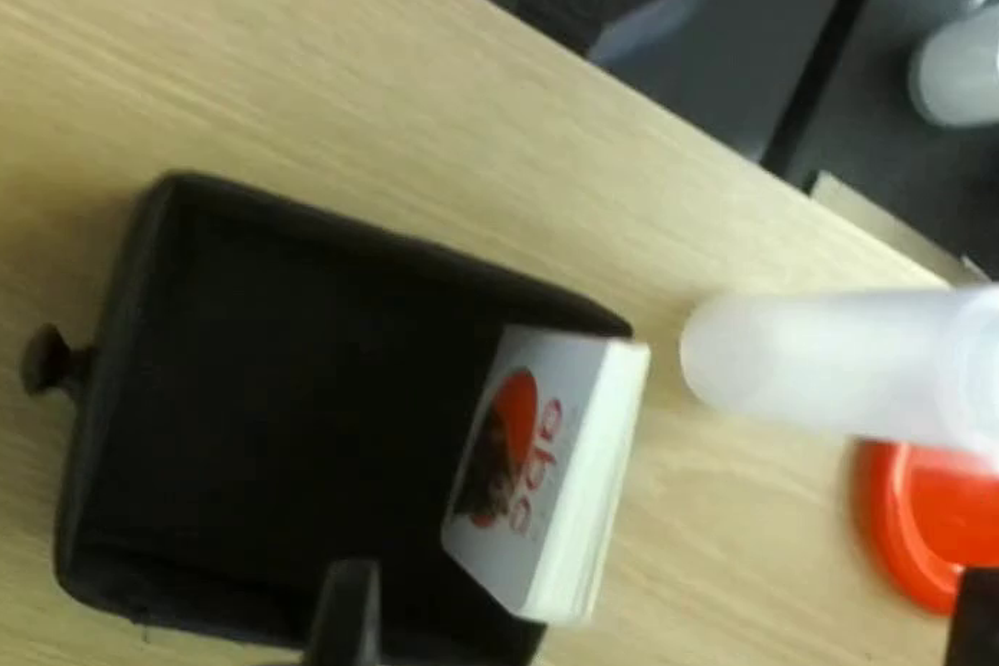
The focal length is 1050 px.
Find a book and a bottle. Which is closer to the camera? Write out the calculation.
Book: at (528, 524), depth ≈ 34.2 cm
Bottle: at (975, 370), depth ≈ 30.3 cm
Compare the depths: 30.3 < 34.2
Answer: bottle
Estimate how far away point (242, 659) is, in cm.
41.9
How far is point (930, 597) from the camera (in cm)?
49.7
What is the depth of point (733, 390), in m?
0.42
